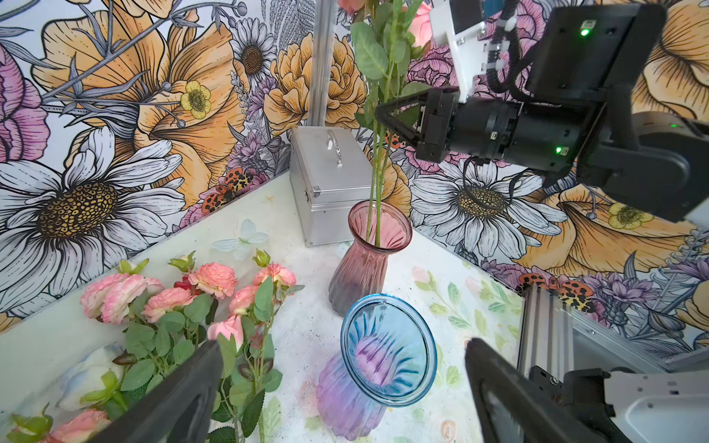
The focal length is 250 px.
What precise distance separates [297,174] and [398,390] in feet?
1.603

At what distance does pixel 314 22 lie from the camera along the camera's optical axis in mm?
613

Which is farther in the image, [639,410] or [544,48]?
[639,410]

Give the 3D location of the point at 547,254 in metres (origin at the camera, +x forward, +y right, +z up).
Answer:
(0.589, 0.475, -0.089)

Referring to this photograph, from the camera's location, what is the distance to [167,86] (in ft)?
1.376

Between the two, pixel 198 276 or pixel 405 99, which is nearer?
pixel 405 99

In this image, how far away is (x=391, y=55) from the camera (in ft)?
1.033

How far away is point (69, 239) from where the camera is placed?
408 millimetres

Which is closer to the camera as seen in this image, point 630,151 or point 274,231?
point 630,151

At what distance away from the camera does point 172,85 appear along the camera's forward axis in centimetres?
42.5

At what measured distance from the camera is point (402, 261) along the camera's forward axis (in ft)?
2.010

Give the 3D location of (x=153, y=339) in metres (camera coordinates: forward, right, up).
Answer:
(0.366, -0.284, -0.172)

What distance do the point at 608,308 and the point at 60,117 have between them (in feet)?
3.481

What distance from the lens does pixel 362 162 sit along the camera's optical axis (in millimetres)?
582

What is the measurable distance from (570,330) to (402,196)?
0.487 metres

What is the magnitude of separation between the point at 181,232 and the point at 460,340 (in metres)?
0.644

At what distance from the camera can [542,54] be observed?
206mm

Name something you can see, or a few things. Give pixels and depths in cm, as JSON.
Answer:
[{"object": "rose-tinted vase", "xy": [363, 264], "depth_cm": 40.0}, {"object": "silver case", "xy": [329, 179], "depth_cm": 51.5}]
